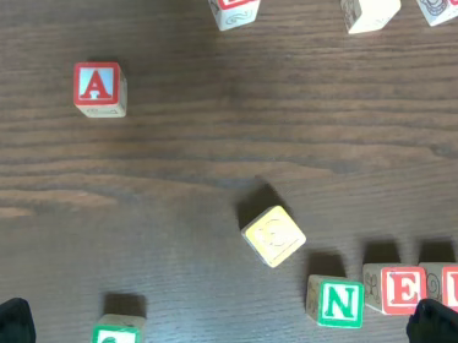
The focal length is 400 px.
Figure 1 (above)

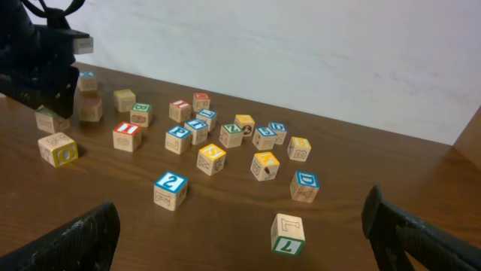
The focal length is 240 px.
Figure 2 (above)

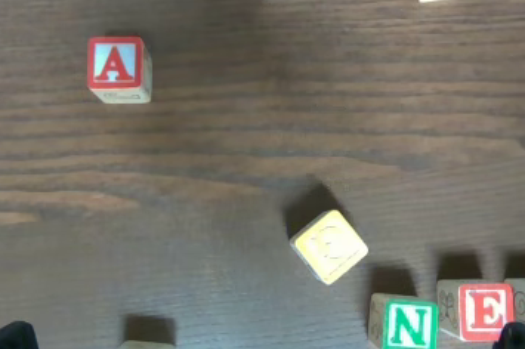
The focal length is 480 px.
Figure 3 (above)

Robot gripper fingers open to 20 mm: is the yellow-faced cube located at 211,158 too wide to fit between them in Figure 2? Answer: Yep.
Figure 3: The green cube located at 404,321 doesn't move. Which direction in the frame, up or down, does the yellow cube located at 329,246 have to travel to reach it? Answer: down
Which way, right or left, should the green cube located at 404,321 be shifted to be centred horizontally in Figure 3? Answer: left
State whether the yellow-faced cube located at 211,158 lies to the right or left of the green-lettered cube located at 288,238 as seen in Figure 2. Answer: left
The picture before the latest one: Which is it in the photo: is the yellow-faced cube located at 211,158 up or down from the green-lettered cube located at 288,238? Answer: up
